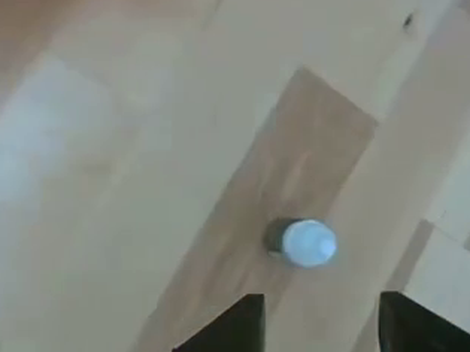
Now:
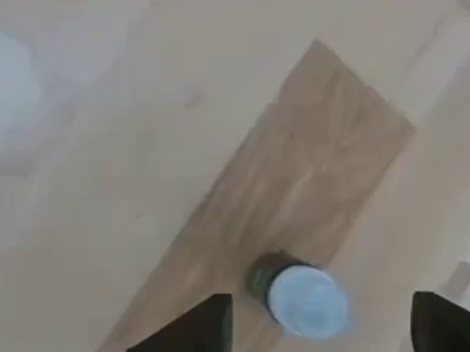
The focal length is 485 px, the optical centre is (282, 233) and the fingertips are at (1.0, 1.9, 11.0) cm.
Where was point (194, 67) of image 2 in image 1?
[218, 90]
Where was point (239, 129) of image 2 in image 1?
[250, 130]
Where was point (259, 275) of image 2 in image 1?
[273, 233]
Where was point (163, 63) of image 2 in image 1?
[196, 88]
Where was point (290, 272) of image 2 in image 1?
[295, 223]
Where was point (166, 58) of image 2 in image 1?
[198, 85]
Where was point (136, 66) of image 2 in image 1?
[179, 91]
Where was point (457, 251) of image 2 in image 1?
[418, 211]
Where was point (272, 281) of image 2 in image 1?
[283, 232]
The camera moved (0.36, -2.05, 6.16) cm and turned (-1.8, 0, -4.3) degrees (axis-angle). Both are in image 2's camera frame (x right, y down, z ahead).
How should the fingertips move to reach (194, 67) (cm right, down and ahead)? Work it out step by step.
In image 1: (218, 90)
Lens distortion: small
Without the rotation = (218, 90) rotated by (1.8, 0, 4.3) degrees = (229, 69)
Disparity in x = 229 − 194 = 35 px
Pixels from centre = 229 − 282 = -53 px
Depth = (focal length × move right − pixels from centre × move ahead) ÷ disparity = (485 × 0.36 − (-53) × 6.16) ÷ 35 = (174.6 − (-326.48)) ÷ 35 = 501.08 ÷ 35 = 14.3 cm
Right of the camera = (x − centre x) × depth ÷ focal length = (194 − 282) × 14.3 ÷ 485 = -2.6 cm
Down from the camera = (y − centre y) × depth ÷ focal length = (67 − 233) × 14.3 ÷ 485 = -4.9 cm
Offset = (right, down, depth) − fingertips = (-2.6, -4.9, 14.3) − (1.0, 1.9, 11.0) = (-3.6, -6.8, 3.3) cm
Would the fingertips close on that exact spot? no
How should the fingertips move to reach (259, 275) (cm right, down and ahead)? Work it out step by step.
In image 1: (273, 233)
Lens distortion: small
Without the rotation = (273, 233) rotated by (1.8, 0, 4.3) degrees = (274, 217)
Disparity in y = 217 − 275 = -58 px
Pixels from centre = 217 − 233 = -16 px
Depth = (focal length × move down − pixels from centre × move ahead) ÷ disparity = (485 × (-2.05) − (-16) × 6.16) ÷ (-58) = (-994.25 − (-98.56)) ÷ (-58) = -895.69 ÷ (-58) = 15.4 cm
Right of the camera = (x − centre x) × depth ÷ focal length = (259 − 282) × 15.4 ÷ 485 = -0.7 cm
Down from the camera = (y − centre y) × depth ÷ focal length = (275 − 233) × 15.4 ÷ 485 = 1.3 cm
Offset = (right, down, depth) − fingertips = (-0.7, 1.3, 15.4) − (1.0, 1.9, 11.0) = (-1.7, -0.6, 4.4) cm
Would the fingertips close on that exact spot? no
